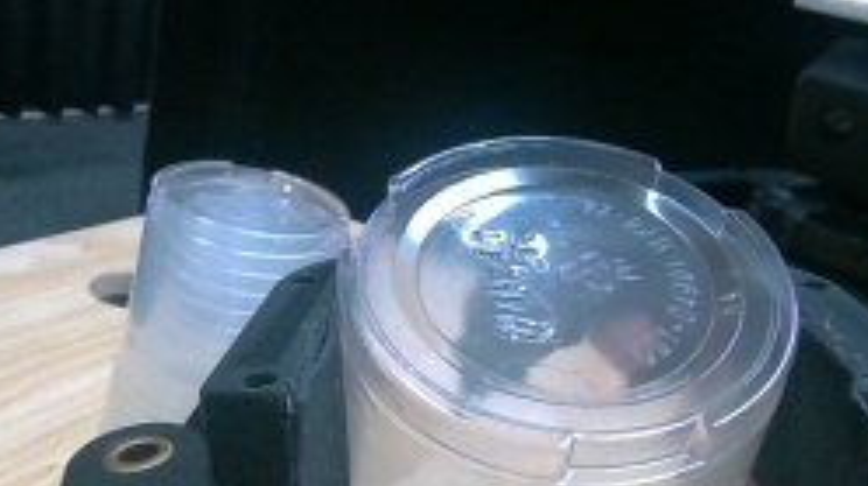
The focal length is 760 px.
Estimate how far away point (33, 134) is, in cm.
221.4
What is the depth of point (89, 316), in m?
0.45
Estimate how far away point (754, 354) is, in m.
0.08
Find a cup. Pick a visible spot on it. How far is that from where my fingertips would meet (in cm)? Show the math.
Where the fingertips would meet: at (544, 344), depth ≈ 11.4 cm
Cup: at (568, 326), depth ≈ 7.9 cm
Forward = object depth − fingertip depth = 7.9 − 11.4 = -3.5 cm
Right of the fingertips ≈ 0.0 cm
Down from the fingertips ≈ -0.4 cm
Total distance = √(forward² + right² + down²) = √((-3.5)² + 0.0² + (-0.4)²) = 3.5 cm
